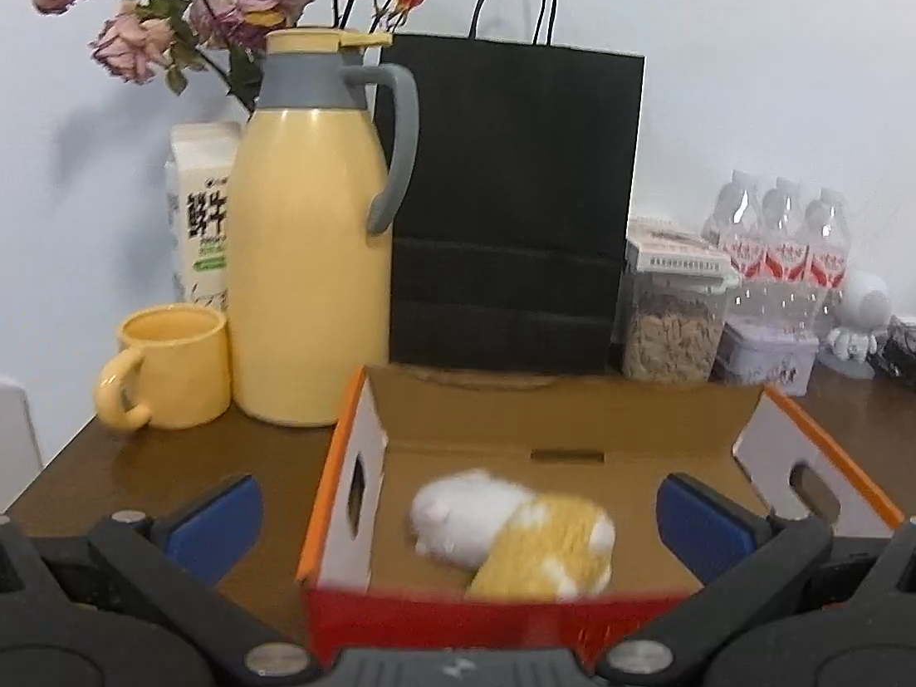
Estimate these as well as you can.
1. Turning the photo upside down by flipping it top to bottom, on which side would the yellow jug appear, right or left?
Left
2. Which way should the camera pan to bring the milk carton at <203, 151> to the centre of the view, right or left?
Left
